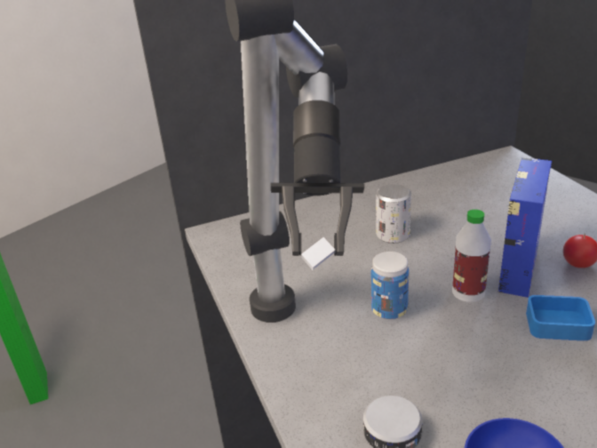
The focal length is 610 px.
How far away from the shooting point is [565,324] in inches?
40.43

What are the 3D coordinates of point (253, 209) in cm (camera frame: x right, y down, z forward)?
(-7.4, -2.4, 100.8)

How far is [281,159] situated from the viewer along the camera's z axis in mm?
1452

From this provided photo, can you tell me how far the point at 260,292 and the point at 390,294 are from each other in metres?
0.235

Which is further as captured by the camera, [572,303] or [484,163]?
[484,163]

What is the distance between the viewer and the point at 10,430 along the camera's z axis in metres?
2.108

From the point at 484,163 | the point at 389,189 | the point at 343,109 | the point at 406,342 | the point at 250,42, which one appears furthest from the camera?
the point at 484,163

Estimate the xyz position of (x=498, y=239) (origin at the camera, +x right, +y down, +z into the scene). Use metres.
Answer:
(0.431, 0.033, 1.313)

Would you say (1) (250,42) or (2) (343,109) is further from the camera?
(2) (343,109)

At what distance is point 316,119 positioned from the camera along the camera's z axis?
0.817m

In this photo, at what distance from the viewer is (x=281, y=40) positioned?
31.20 inches

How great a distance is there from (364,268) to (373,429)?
1.449 feet

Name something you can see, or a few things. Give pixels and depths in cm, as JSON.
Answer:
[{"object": "tray", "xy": [560, 317], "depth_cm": 108.5}, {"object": "block", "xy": [317, 253], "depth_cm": 76.8}, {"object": "bottle", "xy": [472, 259], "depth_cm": 109.4}, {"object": "can", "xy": [393, 213], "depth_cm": 128.6}]

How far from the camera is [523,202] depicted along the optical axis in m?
1.049

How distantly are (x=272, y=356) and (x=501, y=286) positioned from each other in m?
0.452

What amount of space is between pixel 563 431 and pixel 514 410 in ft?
0.236

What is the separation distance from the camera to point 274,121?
0.882 metres

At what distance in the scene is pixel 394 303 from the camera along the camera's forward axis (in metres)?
1.093
